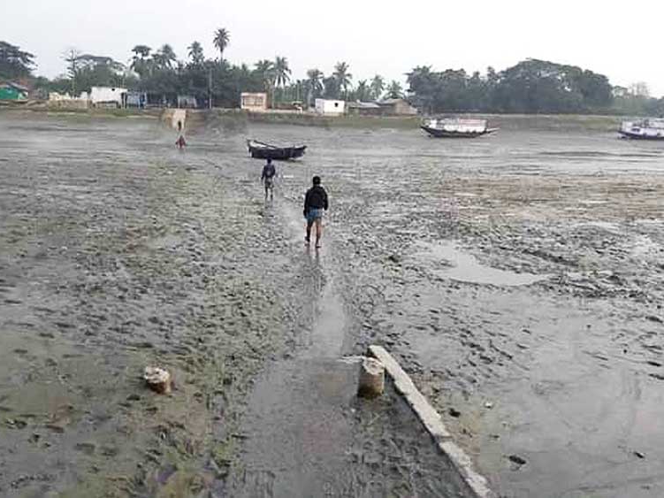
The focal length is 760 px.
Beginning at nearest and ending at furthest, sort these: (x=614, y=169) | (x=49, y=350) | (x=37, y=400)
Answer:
1. (x=37, y=400)
2. (x=49, y=350)
3. (x=614, y=169)

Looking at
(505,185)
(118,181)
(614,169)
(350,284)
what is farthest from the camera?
(614,169)

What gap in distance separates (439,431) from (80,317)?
205 inches

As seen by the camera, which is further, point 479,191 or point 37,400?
point 479,191

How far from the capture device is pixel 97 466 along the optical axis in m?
5.76

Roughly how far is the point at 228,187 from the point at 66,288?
55.1 ft

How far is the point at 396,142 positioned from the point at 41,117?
31899mm

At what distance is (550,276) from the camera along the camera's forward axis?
14.7 m

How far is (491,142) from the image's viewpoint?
7363 centimetres

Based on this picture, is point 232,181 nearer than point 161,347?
No

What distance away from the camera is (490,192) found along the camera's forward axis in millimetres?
30440

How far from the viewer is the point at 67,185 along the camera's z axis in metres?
25.6

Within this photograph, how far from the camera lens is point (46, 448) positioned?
5938 mm

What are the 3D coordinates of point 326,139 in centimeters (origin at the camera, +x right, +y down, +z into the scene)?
(-48, -962, 6713)

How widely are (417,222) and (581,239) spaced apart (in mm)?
4423

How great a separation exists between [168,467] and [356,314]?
5669mm

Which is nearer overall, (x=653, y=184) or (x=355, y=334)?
(x=355, y=334)

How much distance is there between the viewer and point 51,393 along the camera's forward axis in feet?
23.3

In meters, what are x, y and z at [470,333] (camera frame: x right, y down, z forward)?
(1.91, 1.17, 10.66)

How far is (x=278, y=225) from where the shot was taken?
1944 cm

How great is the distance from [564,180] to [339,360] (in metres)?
30.7

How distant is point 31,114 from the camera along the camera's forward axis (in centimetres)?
6843

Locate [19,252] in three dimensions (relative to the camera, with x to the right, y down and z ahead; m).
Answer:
(-5.70, 0.06, 13.65)
